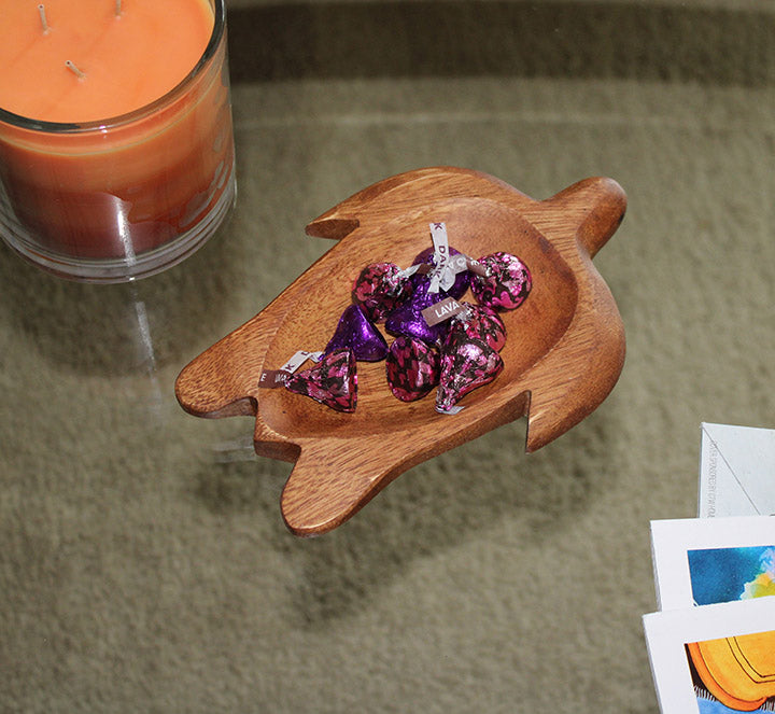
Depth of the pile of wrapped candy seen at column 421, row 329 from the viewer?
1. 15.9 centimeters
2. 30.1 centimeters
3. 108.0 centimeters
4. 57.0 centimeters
4. 57.0 centimeters
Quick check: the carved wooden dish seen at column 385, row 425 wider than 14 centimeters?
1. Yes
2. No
2. No
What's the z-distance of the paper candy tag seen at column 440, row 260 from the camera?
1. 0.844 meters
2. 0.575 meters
2. 0.575 meters
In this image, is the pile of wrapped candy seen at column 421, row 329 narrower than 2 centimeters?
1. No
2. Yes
1. No
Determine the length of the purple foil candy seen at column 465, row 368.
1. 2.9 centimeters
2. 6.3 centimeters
1. 2.9 centimeters
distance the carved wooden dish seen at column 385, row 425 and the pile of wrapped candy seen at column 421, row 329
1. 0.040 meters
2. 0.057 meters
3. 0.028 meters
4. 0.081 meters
1. 0.040 meters
